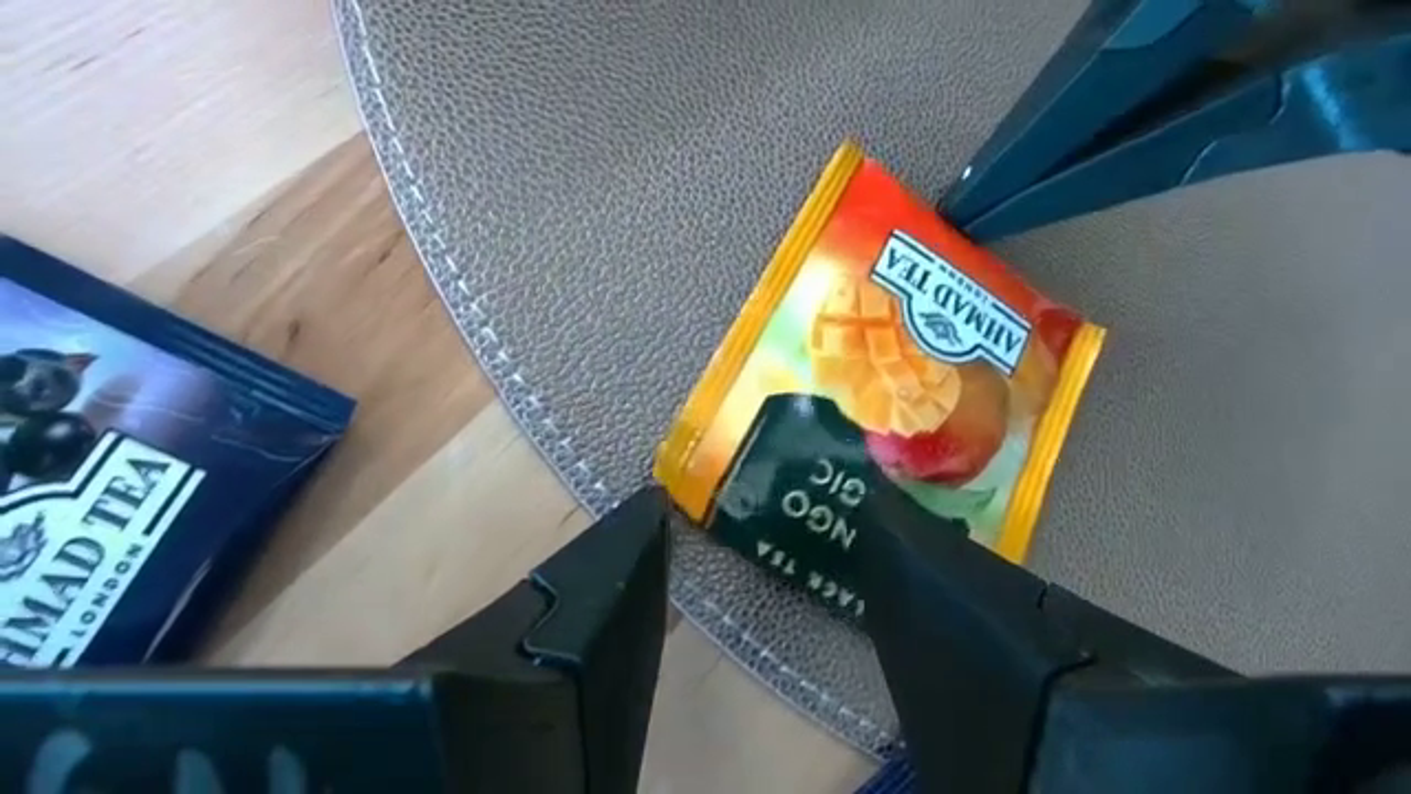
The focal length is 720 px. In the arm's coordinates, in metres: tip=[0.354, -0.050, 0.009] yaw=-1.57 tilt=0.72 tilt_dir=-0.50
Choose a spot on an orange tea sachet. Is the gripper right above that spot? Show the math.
Orange tea sachet: pixel (882, 376)
Where the gripper would land: (753, 532)
Error right in the image ~ 0.022 m
Error up in the image ~ 0.027 m
Image right, in the arm's axes = (cos(yaw), sin(yaw)) = (cos(-1.57), sin(-1.57)) = (0.001, -1.000)
Image up, in the arm's axes = (-sin(yaw), cos(yaw)) = (1.000, 0.001)
Move = error right * image right + error up * image up = 0.022 * (0.001, -1.000) + 0.027 * (1.000, 0.001) = (0.027, -0.022) m
Target = tip + move = (0.354, -0.050) + (0.027, -0.022) = (0.381, -0.072) m
Distance to move = sqrt(0.027**2 + (-0.022)**2) = 0.035 m
Lined up (within 0.02 m)? 0.035 >= 0.02, so no
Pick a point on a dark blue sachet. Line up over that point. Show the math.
Dark blue sachet: pixel (133, 508)
Where the gripper would land: (753, 532)
Error right in the image ~ -0.084 m
Error up in the image ~ 0.001 m
Image right, in the arm's axes = (cos(yaw), sin(yaw)) = (cos(-1.57), sin(-1.57)) = (0.001, -1.000)
Image up, in the arm's axes = (-sin(yaw), cos(yaw)) = (1.000, 0.001)
Move = error right * image right + error up * image up = -0.084 * (0.001, -1.000) + 0.001 * (1.000, 0.001) = (0.001, 0.084) m
Target = tip + move = (0.354, -0.050) + (0.001, 0.084) = (0.355, 0.034) m
Distance to move = sqrt(0.001**2 + 0.084**2) = 0.084 m
Lined up before the move (within 0.02 m)? 0.084 >= 0.02, so no
